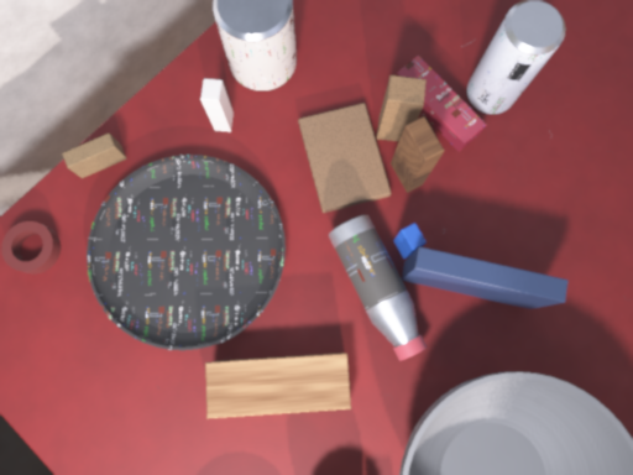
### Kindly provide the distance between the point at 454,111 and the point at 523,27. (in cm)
12 cm

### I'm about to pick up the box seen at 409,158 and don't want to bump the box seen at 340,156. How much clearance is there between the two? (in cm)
1 cm

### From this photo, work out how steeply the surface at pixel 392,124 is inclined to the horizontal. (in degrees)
90°

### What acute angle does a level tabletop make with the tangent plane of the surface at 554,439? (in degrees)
44°

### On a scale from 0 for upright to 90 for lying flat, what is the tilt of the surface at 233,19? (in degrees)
90°

